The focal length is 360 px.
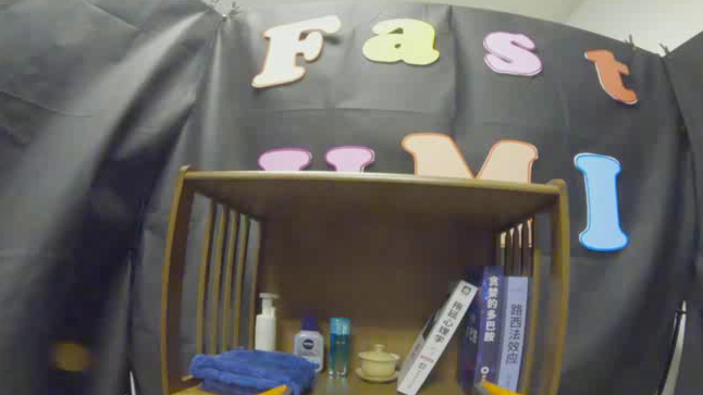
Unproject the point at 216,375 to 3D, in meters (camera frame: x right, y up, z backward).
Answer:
(-0.220, -0.303, -0.457)

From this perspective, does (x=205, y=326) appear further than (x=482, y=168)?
No

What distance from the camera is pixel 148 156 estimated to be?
35.01 inches

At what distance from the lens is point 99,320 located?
707mm

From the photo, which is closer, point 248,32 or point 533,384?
point 533,384

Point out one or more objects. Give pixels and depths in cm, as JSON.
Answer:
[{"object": "blue towel", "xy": [250, 372], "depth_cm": 46.7}, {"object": "books", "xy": [493, 326], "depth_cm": 50.5}]

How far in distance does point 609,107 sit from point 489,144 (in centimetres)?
49.2

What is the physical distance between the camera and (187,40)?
1.03 metres

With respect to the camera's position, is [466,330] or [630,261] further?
[630,261]

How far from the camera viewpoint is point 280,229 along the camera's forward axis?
836 mm

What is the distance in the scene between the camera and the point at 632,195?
783mm

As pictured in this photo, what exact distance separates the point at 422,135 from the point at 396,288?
0.47m

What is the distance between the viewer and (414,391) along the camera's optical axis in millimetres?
520

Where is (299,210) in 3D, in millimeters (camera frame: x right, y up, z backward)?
(-103, -28, -704)

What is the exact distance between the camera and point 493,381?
471 mm

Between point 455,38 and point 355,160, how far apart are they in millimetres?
618

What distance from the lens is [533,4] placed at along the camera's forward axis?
1.24m

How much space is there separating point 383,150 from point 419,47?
0.47 meters
